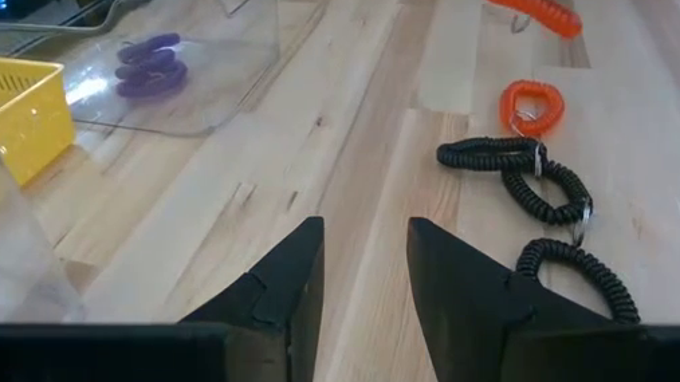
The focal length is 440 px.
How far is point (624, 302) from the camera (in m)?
0.191
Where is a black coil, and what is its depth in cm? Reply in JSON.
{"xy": [545, 248], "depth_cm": 21.4}
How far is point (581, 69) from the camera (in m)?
0.350
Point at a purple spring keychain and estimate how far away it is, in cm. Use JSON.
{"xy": [152, 73], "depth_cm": 35.3}
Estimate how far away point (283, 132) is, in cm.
31.7
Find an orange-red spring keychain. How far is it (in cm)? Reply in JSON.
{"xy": [533, 126], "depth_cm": 28.8}
